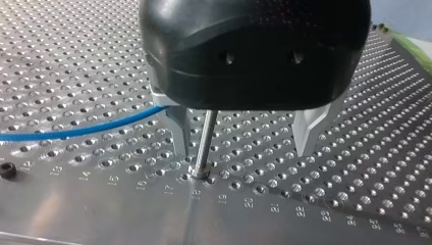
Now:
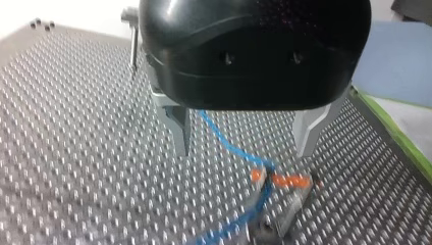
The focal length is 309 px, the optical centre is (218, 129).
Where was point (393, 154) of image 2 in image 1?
[419, 78]
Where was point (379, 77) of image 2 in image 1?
[414, 21]
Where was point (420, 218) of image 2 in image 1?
out of view
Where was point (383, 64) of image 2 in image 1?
[419, 10]
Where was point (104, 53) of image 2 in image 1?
out of view
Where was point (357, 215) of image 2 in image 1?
[366, 117]
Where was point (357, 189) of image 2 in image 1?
[371, 98]
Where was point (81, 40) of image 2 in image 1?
out of view
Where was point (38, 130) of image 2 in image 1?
[38, 22]
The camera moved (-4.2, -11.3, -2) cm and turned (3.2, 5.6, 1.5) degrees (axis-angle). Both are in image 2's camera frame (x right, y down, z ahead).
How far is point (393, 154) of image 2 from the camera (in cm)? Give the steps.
In image 1: (419, 78)
Lens distortion: small
With the camera's turn undone = (419, 78) rotated by (-3.2, -5.6, -1.5) degrees = (376, 93)
Parallax in y = 93 - 154 = -61 px
Pixels from centre = 93 - 129 = -36 px
Depth = (focal length · move down - pixels from centre · move ahead) / parallax = (309 · (-11.3) - (-36) · (-2)) / (-61) = (-3491.7 - 72) / (-61) = -3563.7 / (-61) = 58.4 cm
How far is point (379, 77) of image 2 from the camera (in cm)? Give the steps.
In image 1: (414, 21)
Lens distortion: small
With the camera's turn undone = (414, 21) rotated by (-3.2, -5.6, -1.5) degrees = (369, 41)
Parallax in y = 41 - 77 = -36 px
Pixels from centre = 41 - 129 = -88 px
Depth = (focal length · move down - pixels from centre · move ahead) / parallax = (309 · (-11.3) - (-88) · (-2)) / (-36) = (-3491.7 - 176) / (-36) = -3667.7 / (-36) = 101.9 cm
